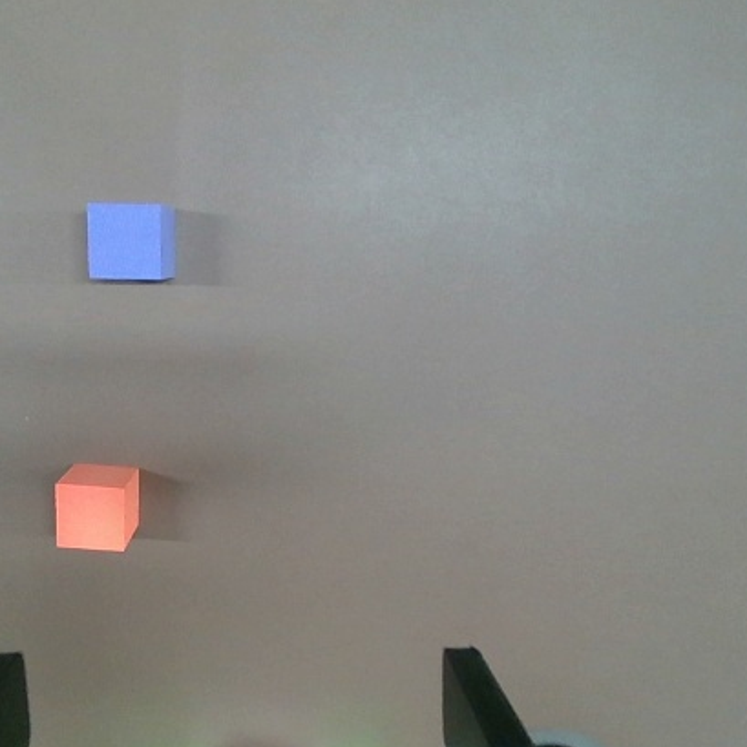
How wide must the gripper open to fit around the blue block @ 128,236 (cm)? 6.9
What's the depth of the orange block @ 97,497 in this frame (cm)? 62.1
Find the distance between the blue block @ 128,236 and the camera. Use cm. 56.7
